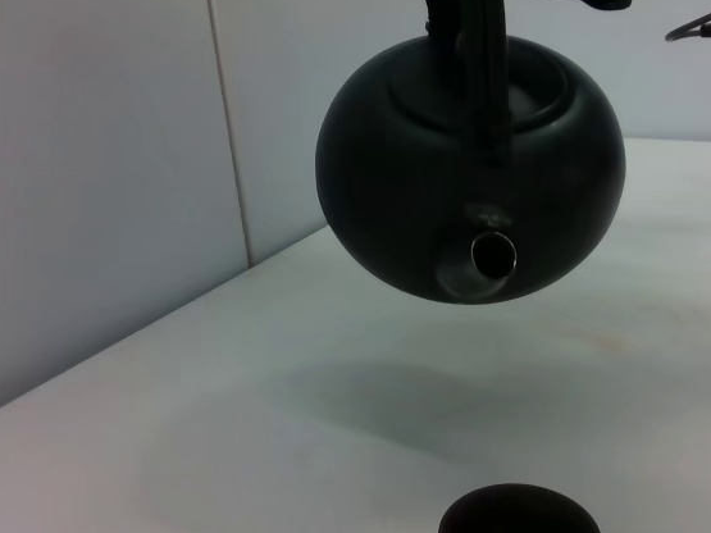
Work out how far the spot at (63, 123) is from the camera's viewpoint. Answer in inches. Digits only. 16.8
Does the spot at (7, 163) fall at a range of less than 8.2 inches from the camera? no
does the spot at (63, 62) exceed 8 inches in distance from the camera yes
